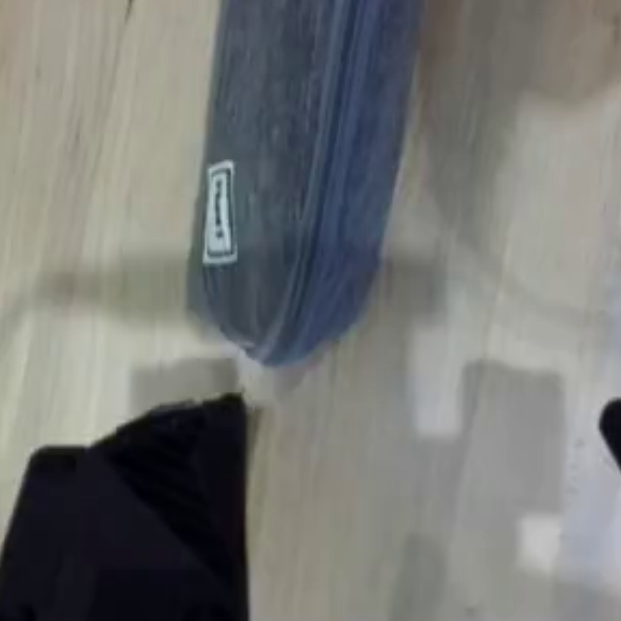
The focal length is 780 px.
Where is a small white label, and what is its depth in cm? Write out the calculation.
Pixel: (218, 251)
Edges: (219, 162), (219, 264)
Size in the image = 264 - 162 = 102 px
Actual size ≈ 3.9 cm
Depth = focal length · actual size / size in the image = 780 · 3.9 / 102 = 29.8 cm
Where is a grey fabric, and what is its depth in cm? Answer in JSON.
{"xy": [320, 18], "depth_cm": 25.3}
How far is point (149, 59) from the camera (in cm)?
34.3
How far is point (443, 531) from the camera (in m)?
0.341
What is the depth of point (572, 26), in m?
0.340
